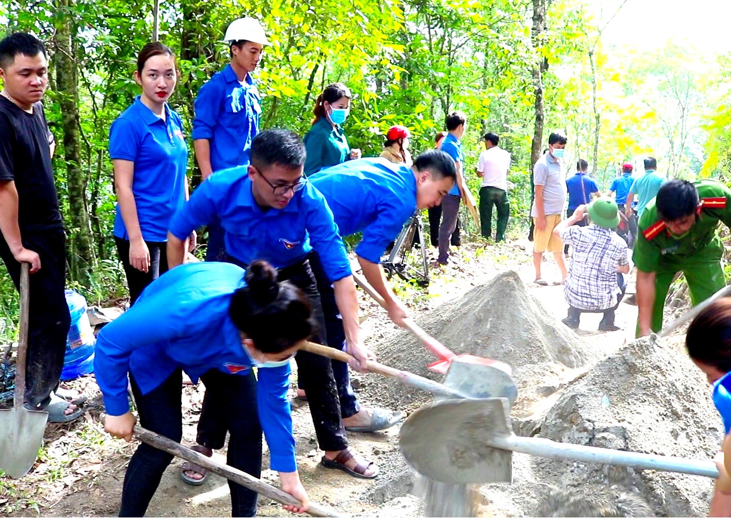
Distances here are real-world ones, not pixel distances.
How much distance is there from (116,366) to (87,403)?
1902 millimetres

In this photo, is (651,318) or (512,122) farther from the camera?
(512,122)

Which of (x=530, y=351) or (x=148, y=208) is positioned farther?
(x=530, y=351)

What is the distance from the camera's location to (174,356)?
2.42 m

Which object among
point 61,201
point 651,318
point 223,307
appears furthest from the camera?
point 61,201

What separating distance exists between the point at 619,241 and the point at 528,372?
2199 mm

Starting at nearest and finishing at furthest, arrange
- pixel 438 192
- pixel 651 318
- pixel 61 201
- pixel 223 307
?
pixel 223 307, pixel 438 192, pixel 651 318, pixel 61 201

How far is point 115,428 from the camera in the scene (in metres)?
2.36

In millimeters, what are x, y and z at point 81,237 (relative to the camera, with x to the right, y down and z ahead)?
(-2507, -205, 6270)

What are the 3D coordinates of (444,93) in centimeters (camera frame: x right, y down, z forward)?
(158, -333, 1415)

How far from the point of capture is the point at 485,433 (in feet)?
9.16

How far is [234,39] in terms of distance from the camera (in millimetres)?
4091

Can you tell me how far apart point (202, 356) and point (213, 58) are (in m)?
5.32

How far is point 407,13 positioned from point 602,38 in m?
12.0

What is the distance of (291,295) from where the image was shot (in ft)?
7.20

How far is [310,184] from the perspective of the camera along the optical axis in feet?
10.2

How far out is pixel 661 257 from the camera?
14.4ft

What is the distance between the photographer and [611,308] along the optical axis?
6.52 meters

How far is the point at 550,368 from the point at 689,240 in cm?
125

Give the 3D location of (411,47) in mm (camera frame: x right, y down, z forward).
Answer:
(831, -3907, 12958)

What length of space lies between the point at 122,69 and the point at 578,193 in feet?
23.3

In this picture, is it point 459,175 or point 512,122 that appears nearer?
point 459,175

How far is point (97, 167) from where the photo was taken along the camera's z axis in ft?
22.6
